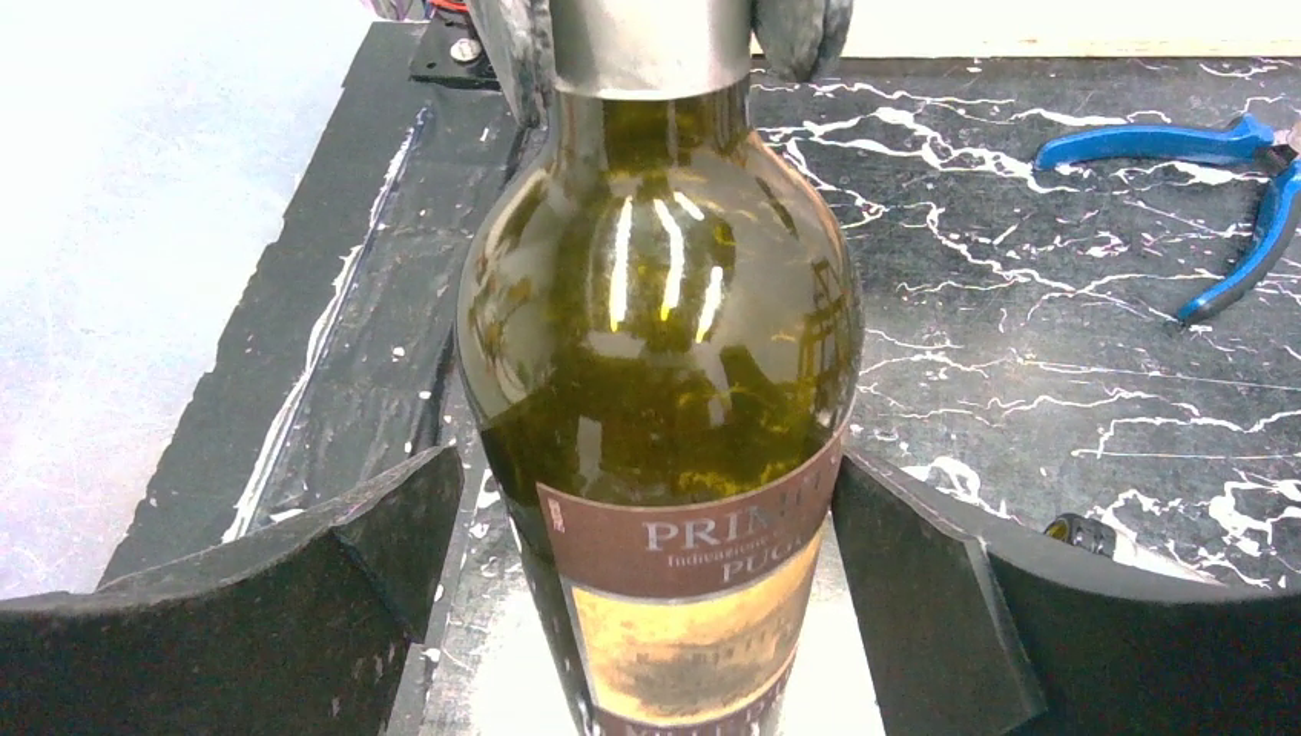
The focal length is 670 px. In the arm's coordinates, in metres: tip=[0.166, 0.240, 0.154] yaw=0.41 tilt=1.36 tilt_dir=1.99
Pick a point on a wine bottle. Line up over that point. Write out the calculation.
Wine bottle: pixel (662, 333)
Where the gripper would land: (643, 459)
Error right in the image ≈ 0.005 m
Error up in the image ≈ -0.006 m (measured in the arm's xy plane; from this camera angle, the point appears above the landing spot)
Image right, in the arm's axes = (cos(yaw), sin(yaw)) = (cos(0.41), sin(0.41)) = (0.917, 0.399)
Image up, in the arm's axes = (-sin(yaw), cos(yaw)) = (-0.399, 0.917)
Move = error right * image right + error up * image up = 0.005 * (0.917, 0.399) + (-0.006) * (-0.399, 0.917) = (0.007, -0.004) m
Target = tip + move = (0.166, 0.240) + (0.007, -0.004) = (0.173, 0.236) m
Distance to move = sqrt(0.007^2 + (-0.004)^2) = 0.008 m
Lined up before moving (within 0.02 m)? 0.008 < 0.02, so yes
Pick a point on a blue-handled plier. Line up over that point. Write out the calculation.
Blue-handled plier: pixel (1249, 144)
Where the gripper would land: (643, 459)
Error right in the image ≈ 0.308 m
Error up in the image ≈ 0.205 m
Image right, in the arm's axes = (cos(yaw), sin(yaw)) = (cos(0.41), sin(0.41)) = (0.917, 0.399)
Image up, in the arm's axes = (-sin(yaw), cos(yaw)) = (-0.399, 0.917)
Move = error right * image right + error up * image up = 0.308 * (0.917, 0.399) + 0.205 * (-0.399, 0.917) = (0.201, 0.311) m
Target = tip + move = (0.166, 0.240) + (0.201, 0.311) = (0.367, 0.551) m
Distance to move = sqrt(0.201^2 + 0.311^2) = 0.370 m
Lined up before moving (within 0.02 m)? 0.370 >= 0.02, so no
